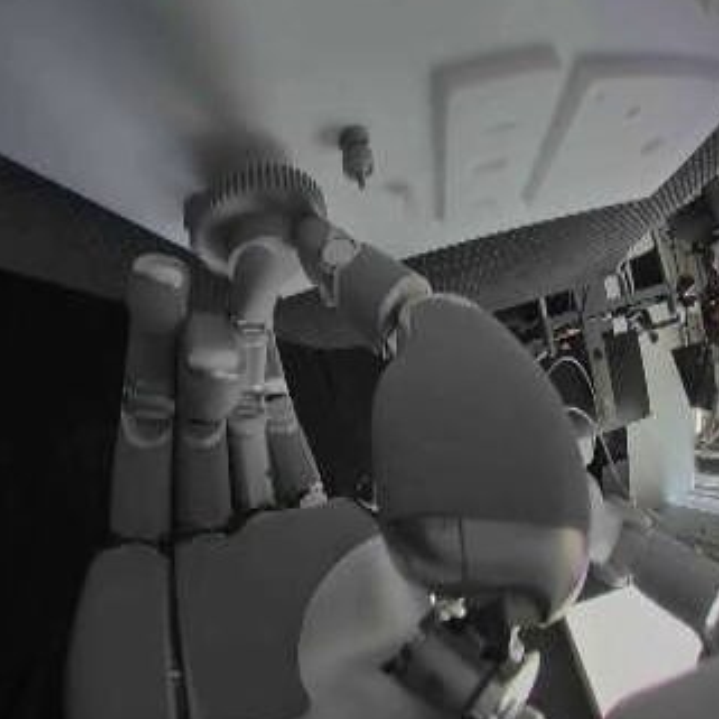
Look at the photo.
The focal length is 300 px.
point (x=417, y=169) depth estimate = 14.5cm
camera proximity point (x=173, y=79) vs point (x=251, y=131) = point (x=173, y=79)
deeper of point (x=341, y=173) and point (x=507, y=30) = point (x=341, y=173)
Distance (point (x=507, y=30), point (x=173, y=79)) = 11.3cm
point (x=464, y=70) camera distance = 8.7cm
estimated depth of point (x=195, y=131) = 9.1cm
